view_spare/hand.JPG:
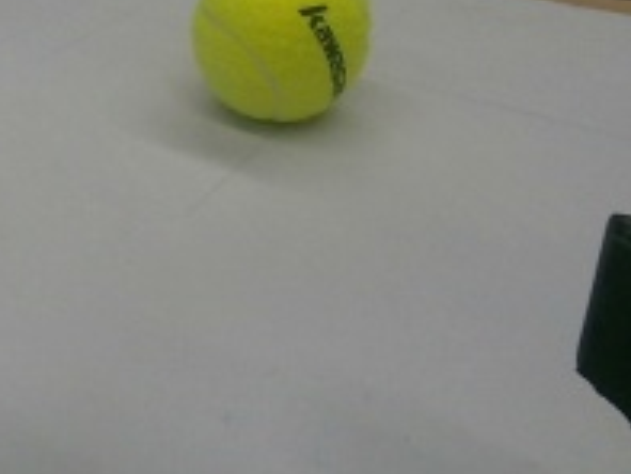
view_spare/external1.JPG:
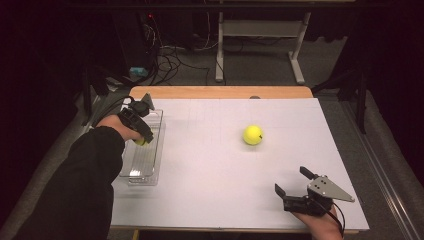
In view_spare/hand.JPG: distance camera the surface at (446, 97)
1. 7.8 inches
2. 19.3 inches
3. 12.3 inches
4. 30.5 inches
3.
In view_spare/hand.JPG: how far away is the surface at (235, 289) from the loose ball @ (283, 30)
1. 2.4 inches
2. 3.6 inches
2.
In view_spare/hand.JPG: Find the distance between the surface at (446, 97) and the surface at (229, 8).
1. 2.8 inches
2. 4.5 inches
2.
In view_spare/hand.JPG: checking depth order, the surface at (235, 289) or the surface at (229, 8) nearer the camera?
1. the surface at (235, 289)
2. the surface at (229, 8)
1.
